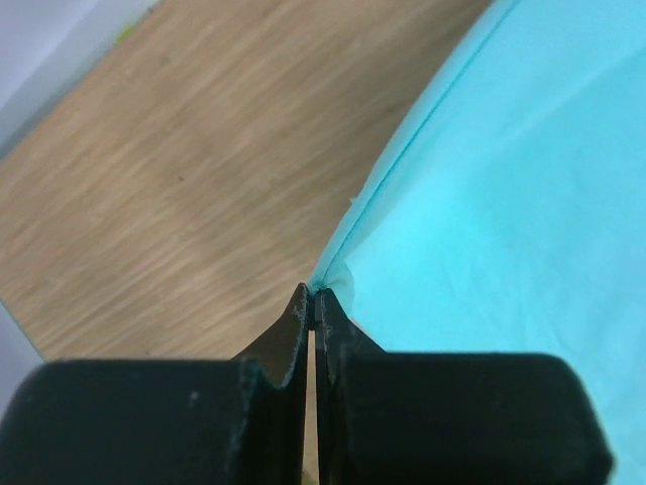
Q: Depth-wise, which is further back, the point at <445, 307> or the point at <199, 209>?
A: the point at <199, 209>
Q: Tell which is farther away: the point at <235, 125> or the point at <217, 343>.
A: the point at <217, 343>
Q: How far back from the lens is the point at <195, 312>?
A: ~32.0 centimeters
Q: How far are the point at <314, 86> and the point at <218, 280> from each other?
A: ~15.9 centimeters
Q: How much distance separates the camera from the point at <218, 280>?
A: ~30.8 centimeters
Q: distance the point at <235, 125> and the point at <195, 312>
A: ~15.1 centimeters
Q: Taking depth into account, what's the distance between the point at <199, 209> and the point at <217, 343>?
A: ~10.9 centimeters
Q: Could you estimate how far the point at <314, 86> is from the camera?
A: ~25.7 centimeters
